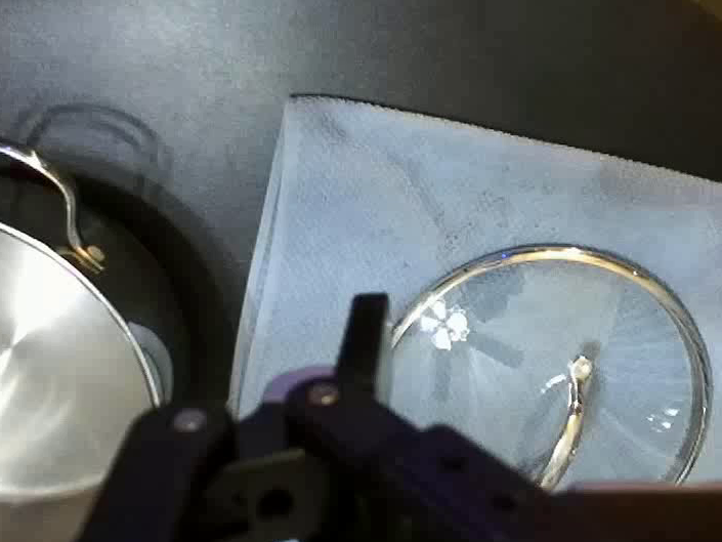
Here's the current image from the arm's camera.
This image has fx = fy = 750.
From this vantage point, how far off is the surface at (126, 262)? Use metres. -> Roughly 0.48 m.
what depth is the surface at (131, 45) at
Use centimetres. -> That's 48 cm.
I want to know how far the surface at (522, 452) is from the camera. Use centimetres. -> Somewhere near 55 cm.
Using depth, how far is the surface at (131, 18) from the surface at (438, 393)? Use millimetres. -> It's about 317 mm.
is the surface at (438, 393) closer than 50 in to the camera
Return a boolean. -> true
